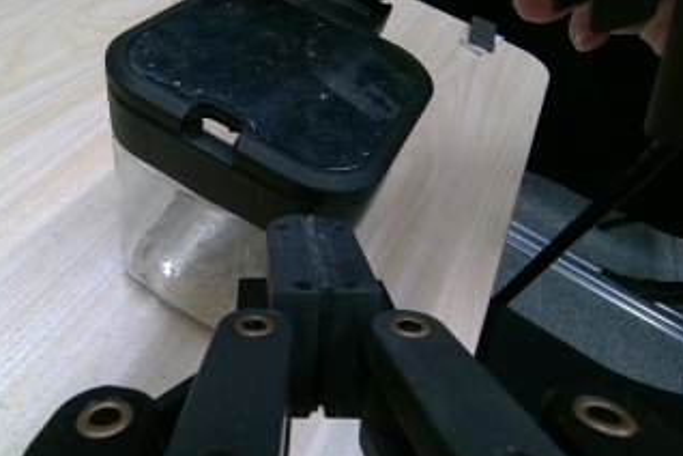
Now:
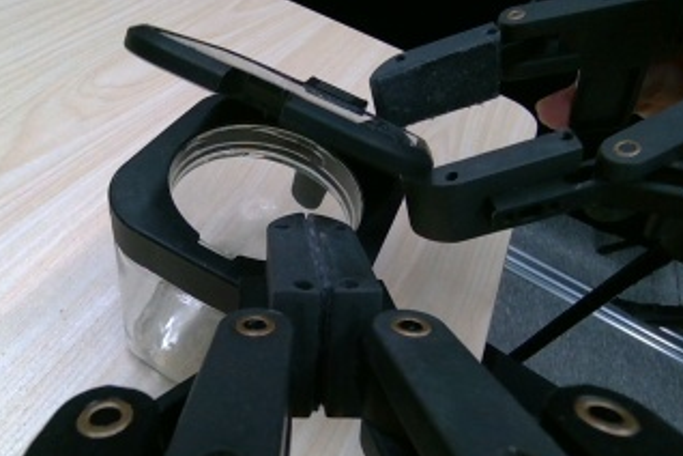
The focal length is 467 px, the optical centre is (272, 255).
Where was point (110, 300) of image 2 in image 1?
[107, 225]
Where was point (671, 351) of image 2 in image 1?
[666, 327]
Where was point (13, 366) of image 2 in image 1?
[5, 287]
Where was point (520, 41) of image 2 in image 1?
out of view
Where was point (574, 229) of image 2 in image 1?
[575, 204]
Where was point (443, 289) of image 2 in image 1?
[452, 229]
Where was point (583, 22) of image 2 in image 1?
out of view
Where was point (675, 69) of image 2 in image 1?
out of view
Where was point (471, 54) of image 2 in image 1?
out of view
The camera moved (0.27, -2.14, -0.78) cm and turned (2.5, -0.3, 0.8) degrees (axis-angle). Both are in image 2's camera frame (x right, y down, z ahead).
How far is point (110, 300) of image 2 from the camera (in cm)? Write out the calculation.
In image 1: (107, 225)
Lens distortion: small
Corrected for the turn = (107, 225) rotated by (-2.5, 0.3, -0.8) degrees = (110, 248)
Shift in y = 248 − 300 = -52 px
Pixels from centre = 248 − 255 = -7 px
Depth = (focal length × move down − pixels from centre × move ahead) ÷ shift = (467 × (-2.14) − (-7) × (-0.78)) ÷ (-52) = (-999.38 − 5.46) ÷ (-52) = -1004.84 ÷ (-52) = 19.3 cm
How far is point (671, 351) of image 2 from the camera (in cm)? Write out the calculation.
In image 1: (666, 327)
Lens distortion: small
Corrected for the turn = (666, 327) rotated by (-2.5, 0.3, -0.8) degrees = (674, 343)
Shift in y = 343 − 351 = -8 px, too small to triangulate
Depth by eye ≈ 108.5 cm
